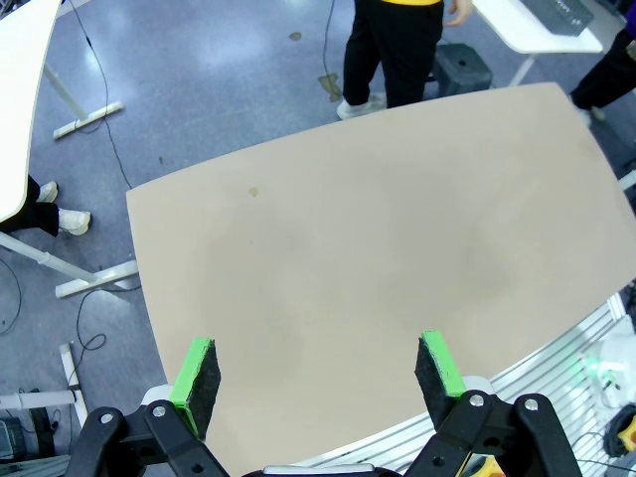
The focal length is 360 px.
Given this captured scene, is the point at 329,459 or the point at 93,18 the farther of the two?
the point at 93,18

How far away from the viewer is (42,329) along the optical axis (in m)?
1.38

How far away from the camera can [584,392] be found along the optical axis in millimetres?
712

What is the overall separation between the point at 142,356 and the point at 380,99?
164.8 cm

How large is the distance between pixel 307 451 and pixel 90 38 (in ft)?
9.62

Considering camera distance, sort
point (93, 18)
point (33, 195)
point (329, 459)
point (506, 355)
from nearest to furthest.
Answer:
1. point (506, 355)
2. point (329, 459)
3. point (33, 195)
4. point (93, 18)

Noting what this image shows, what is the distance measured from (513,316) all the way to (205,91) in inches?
73.11

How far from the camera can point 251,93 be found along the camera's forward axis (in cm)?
182.6

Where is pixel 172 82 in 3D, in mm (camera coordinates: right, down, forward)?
(-848, -949, 1849)

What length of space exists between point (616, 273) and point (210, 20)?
2.55m

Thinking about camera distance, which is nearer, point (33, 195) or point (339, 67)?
point (33, 195)

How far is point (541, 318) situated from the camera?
2.065 feet

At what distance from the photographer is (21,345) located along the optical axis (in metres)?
1.34

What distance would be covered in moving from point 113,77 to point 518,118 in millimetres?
2244

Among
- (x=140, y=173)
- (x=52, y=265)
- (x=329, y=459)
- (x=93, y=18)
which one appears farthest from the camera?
(x=93, y=18)

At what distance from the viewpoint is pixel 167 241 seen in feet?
2.13

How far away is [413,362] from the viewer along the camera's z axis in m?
0.60

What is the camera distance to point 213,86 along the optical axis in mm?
1839

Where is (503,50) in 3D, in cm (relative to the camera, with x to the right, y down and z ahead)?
(132.3, -138.5, 206.0)

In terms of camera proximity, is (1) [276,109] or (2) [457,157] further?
(1) [276,109]

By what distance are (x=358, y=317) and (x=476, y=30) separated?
2496 millimetres

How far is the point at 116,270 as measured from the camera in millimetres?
1469

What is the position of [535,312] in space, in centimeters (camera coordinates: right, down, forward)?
(44.4, 13.8, 63.3)
